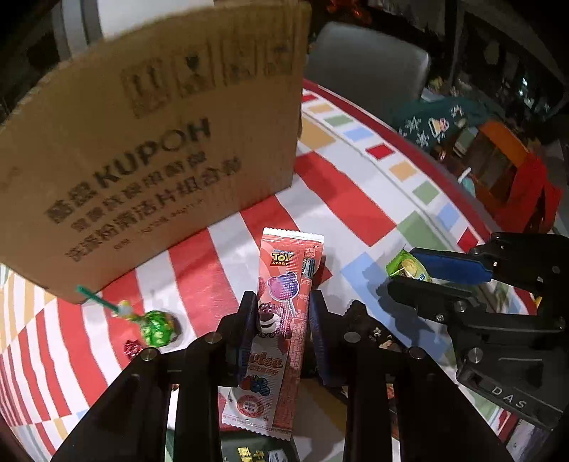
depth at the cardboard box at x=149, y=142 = 8.1 centimetres.
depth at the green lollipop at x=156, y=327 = 11.0 centimetres.
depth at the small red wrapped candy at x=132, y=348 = 10.6 centimetres.
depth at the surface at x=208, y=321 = 13.4 centimetres.
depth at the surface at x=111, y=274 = 13.1 centimetres.
